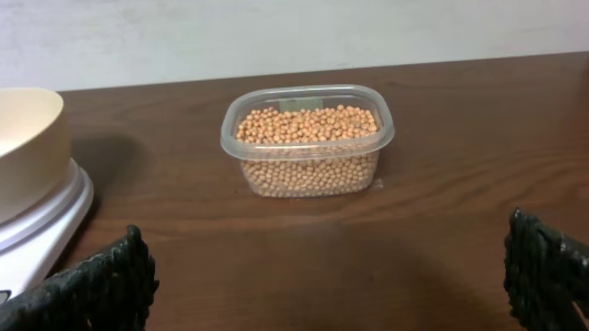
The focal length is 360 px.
**What's the fingertip-to-target distance if the target is the bowl at <18, 114>?
[a] 12.8 cm [b] 22.5 cm [c] 39.7 cm [d] 70.0 cm**
[c]

